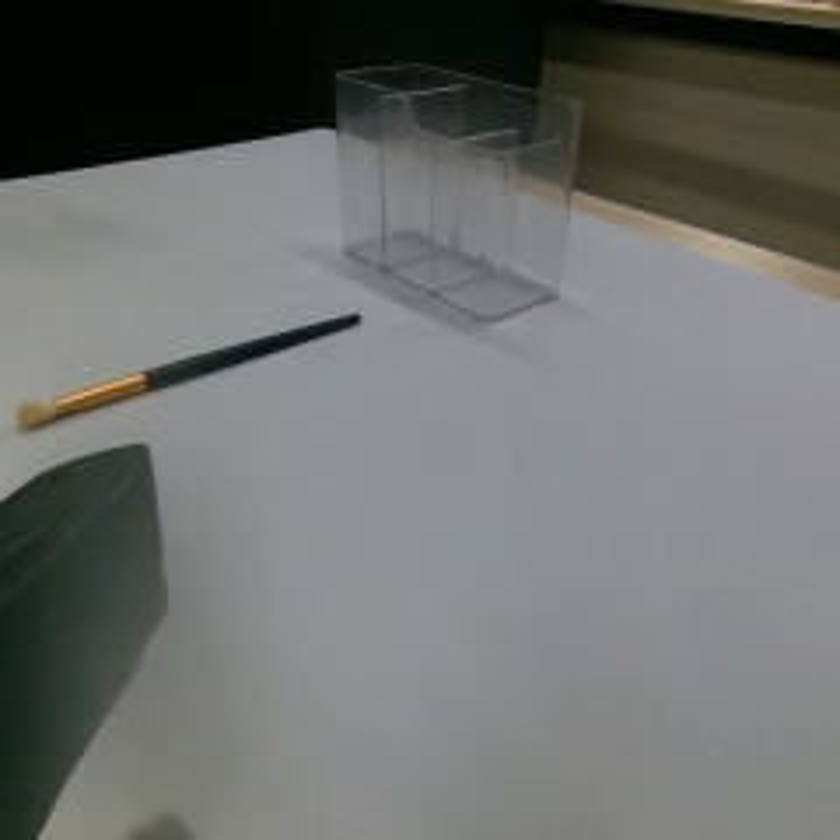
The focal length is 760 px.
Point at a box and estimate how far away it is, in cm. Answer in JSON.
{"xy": [456, 187], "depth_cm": 35.9}
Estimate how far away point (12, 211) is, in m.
0.492
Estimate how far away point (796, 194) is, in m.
1.413
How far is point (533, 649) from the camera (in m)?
0.212
